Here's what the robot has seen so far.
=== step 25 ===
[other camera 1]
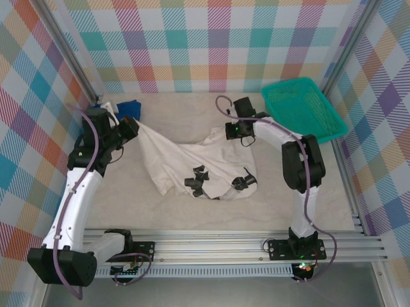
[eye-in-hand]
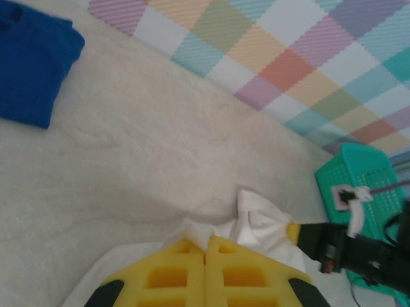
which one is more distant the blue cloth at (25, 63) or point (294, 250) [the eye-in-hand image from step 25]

The more distant is point (294, 250).

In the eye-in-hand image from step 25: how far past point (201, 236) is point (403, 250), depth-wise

I'd say 0.253 m.

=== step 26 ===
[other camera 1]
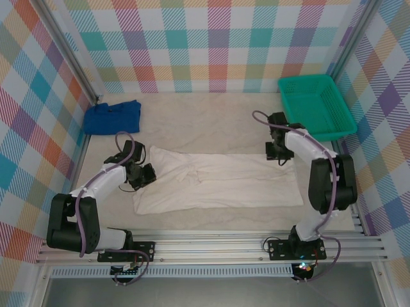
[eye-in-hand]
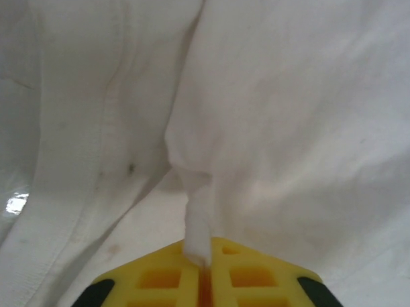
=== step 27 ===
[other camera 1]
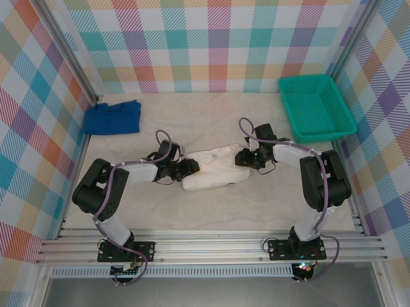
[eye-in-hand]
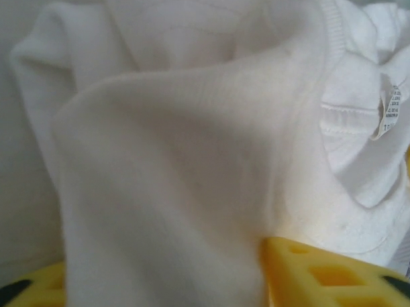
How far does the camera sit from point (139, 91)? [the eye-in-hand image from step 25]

It's about 0.472 m away.

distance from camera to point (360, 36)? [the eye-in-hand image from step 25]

Approximately 0.483 m.

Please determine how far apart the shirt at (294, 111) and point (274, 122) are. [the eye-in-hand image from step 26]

Approximately 0.013 m.

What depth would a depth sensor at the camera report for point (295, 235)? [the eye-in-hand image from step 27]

Approximately 0.099 m.

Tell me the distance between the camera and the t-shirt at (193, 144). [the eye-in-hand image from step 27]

Roughly 0.075 m from the viewpoint.

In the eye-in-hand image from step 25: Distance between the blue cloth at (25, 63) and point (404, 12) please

0.589 m or so.

